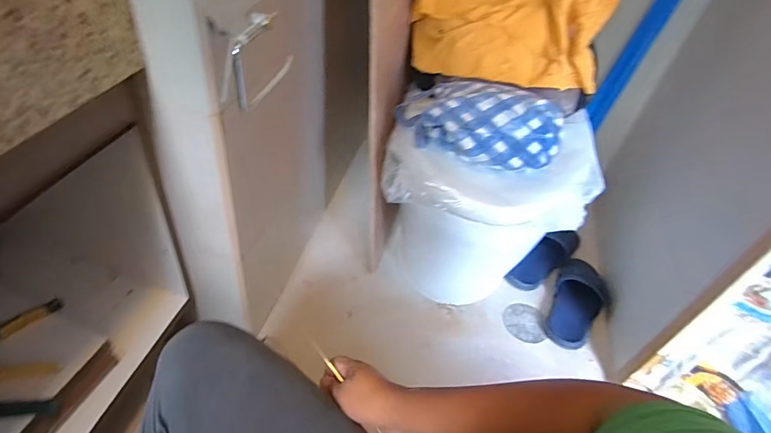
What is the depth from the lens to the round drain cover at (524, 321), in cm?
107.1
